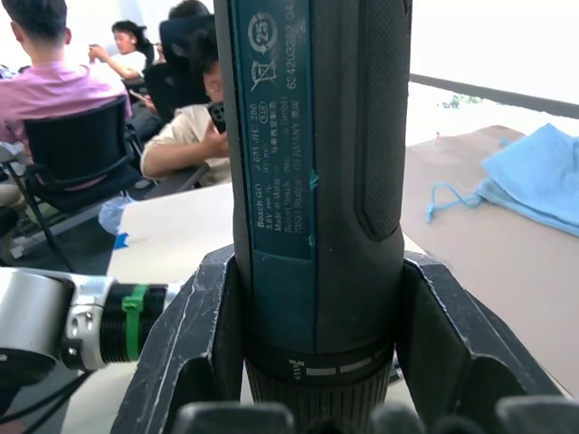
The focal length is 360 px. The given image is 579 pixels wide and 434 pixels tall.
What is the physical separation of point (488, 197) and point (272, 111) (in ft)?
1.670

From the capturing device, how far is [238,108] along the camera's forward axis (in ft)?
0.206

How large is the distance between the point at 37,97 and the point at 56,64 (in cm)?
12.8

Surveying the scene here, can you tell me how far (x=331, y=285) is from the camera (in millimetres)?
67

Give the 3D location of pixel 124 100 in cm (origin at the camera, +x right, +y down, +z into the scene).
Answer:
(-65.5, -43.6, 137.3)

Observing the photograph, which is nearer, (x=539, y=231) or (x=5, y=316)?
(x=5, y=316)

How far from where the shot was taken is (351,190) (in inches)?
2.42

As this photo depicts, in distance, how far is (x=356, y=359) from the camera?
74 millimetres

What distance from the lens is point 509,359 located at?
57mm

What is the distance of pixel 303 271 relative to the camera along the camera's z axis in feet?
0.217

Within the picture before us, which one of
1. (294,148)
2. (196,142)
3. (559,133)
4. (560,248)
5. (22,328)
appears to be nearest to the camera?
(294,148)

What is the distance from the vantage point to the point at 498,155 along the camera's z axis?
0.514m

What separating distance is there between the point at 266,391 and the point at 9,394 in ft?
0.804

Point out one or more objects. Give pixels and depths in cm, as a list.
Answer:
- screwdriver (313, 180): 6.1 cm

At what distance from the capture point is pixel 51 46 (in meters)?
1.150

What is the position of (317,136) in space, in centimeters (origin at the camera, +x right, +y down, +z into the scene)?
(0.4, -1.3, 5.9)

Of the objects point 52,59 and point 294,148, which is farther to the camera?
point 52,59
